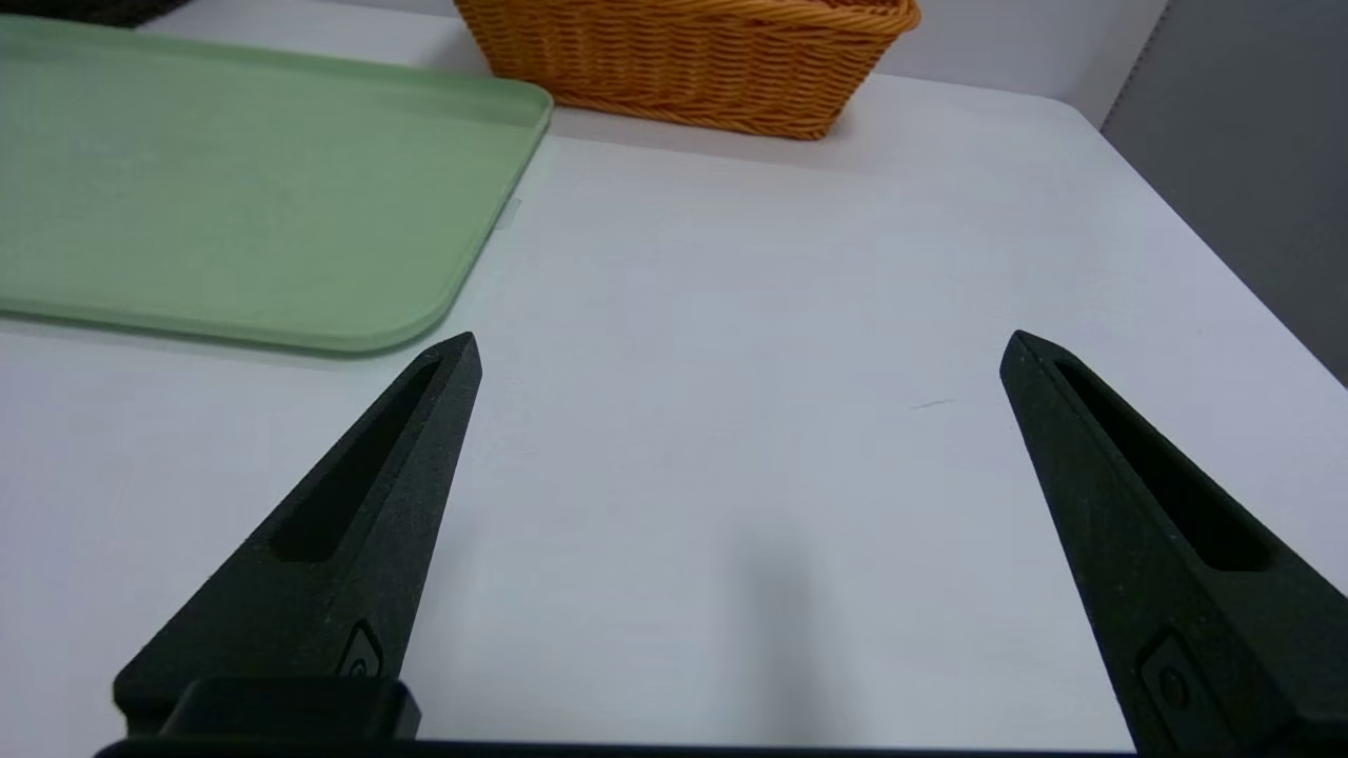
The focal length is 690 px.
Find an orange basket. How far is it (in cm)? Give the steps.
Position in the image: (751, 66)
Edges: (492, 69), (870, 69)
Size in the image = 870 - 492 = 378 px
Real size ≈ 23.6 cm
Distance = focal length · real size / size in the image = 690 · 23.6 / 378 = 43.1 cm
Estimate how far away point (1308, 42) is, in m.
0.595
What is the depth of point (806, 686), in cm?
18.1
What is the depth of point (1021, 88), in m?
0.573
